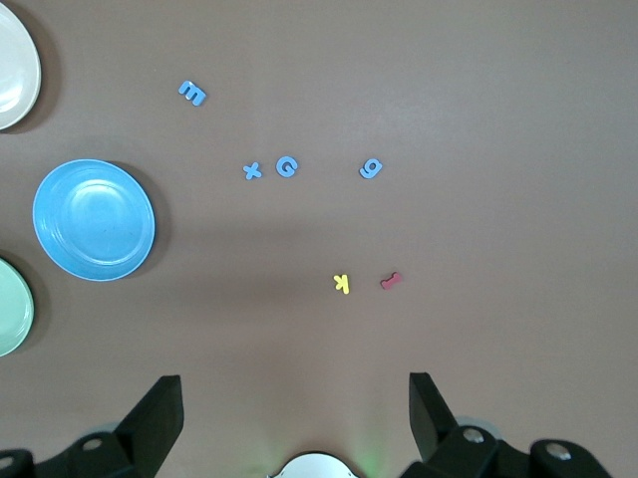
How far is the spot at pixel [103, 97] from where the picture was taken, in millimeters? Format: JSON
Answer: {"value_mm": 600}
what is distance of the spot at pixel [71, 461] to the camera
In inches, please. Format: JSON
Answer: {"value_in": 3.8}
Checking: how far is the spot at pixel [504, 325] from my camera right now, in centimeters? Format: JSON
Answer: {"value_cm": 65.6}
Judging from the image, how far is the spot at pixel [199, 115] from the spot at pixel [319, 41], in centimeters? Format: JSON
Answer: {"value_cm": 21.5}
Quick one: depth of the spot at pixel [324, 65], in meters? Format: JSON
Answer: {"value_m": 0.582}
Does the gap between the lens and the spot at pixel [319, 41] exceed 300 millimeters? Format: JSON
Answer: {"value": true}
